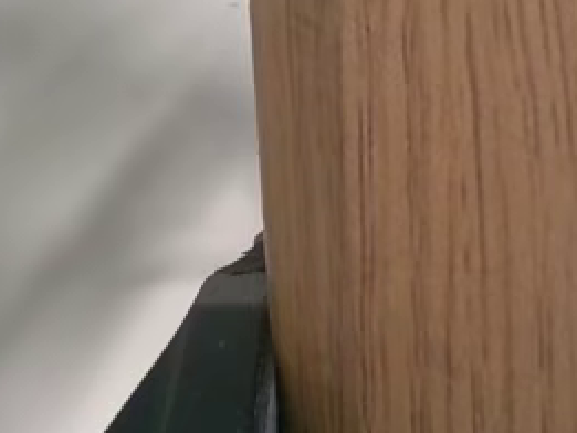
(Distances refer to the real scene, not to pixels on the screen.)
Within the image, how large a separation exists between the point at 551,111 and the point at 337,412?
0.093ft

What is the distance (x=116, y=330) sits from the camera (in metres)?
0.27

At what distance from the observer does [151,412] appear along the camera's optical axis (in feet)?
0.22

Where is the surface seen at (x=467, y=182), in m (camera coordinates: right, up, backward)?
(0.014, 0.003, -0.066)

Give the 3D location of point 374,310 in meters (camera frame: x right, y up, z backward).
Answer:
(0.006, -0.007, -0.066)

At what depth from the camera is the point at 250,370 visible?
71 mm

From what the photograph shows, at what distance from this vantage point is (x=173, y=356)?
0.07 meters

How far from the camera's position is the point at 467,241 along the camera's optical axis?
6.6 cm

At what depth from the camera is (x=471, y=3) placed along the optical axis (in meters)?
0.07

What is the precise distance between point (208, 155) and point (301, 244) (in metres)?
0.27

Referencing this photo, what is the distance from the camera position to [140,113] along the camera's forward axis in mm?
314

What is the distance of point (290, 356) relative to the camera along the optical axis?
7.2 cm

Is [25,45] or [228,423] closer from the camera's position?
[228,423]

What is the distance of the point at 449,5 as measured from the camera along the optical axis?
0.217ft

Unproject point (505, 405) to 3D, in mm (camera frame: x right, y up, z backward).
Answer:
(16, -14, -66)

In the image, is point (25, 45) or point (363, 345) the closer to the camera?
point (363, 345)

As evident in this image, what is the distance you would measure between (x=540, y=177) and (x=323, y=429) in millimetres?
26

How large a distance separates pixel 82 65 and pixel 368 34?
24.9 centimetres
